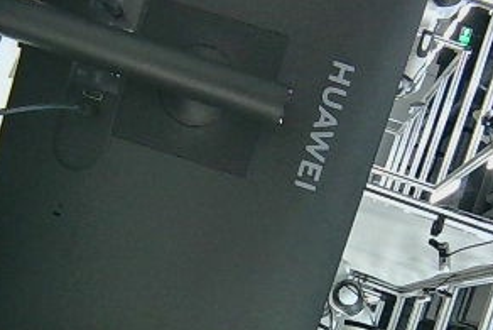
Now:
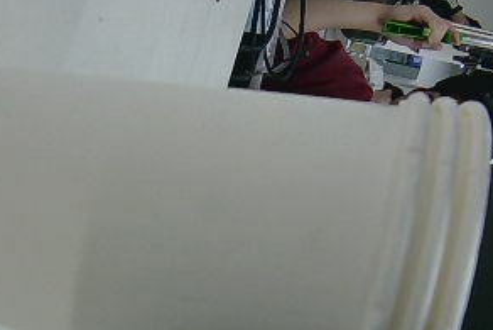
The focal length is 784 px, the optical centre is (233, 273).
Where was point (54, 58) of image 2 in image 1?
out of view
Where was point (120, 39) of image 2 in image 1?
out of view
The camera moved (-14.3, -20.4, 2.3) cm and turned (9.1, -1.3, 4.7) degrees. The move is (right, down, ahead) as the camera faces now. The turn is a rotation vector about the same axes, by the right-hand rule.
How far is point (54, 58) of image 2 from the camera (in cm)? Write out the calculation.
Same point in image 1: out of view, so can't triangulate
Estimated depth ≈ 24.0 cm
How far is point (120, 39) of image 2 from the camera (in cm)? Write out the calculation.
Same point in image 1: out of view, so can't triangulate
Estimated depth ≈ 29.3 cm
